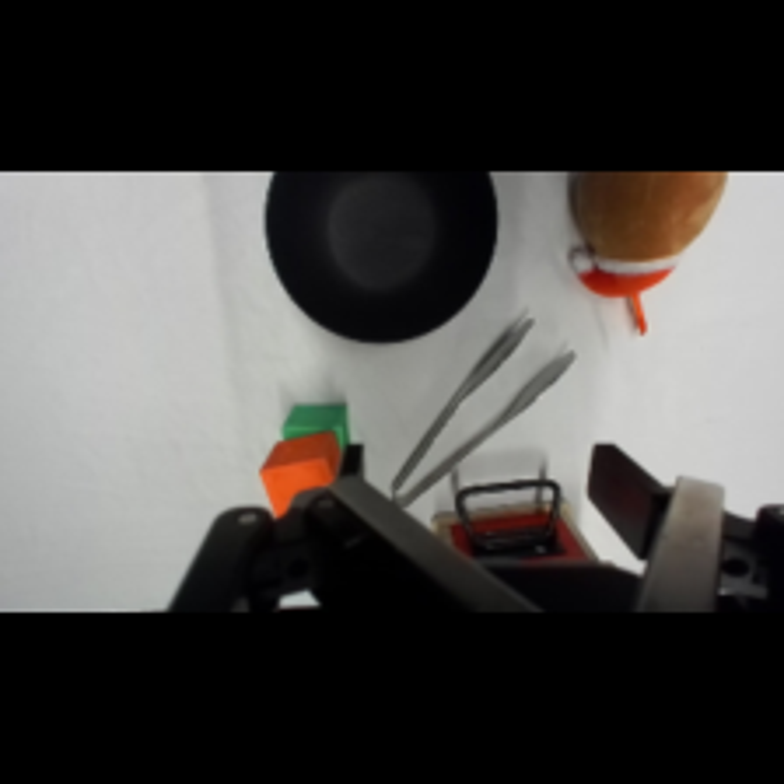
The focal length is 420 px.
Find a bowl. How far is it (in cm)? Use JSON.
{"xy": [383, 250], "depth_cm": 37.4}
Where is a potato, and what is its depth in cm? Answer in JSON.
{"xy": [645, 215], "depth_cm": 30.1}
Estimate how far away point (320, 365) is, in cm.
40.9
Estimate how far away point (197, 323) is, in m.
0.395
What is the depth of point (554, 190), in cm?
35.9
